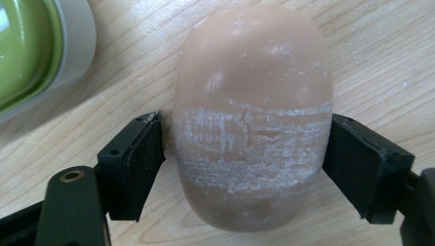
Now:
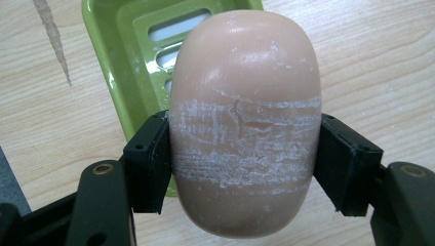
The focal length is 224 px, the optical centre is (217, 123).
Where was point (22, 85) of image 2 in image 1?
out of view
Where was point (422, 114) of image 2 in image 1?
out of view
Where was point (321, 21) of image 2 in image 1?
out of view
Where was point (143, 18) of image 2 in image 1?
out of view
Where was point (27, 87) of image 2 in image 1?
out of view
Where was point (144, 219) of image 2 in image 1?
out of view
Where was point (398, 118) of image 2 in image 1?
out of view
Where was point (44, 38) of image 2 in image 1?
out of view
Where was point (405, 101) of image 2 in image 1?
out of view
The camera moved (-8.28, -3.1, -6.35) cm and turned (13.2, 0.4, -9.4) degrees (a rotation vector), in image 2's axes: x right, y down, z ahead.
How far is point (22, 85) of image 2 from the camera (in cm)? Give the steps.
Same point in image 1: out of view, so can't triangulate
Depth by eye ≈ 16.4 cm
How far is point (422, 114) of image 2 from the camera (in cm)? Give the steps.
Same point in image 1: out of view, so can't triangulate
Depth by eye ≈ 15.2 cm
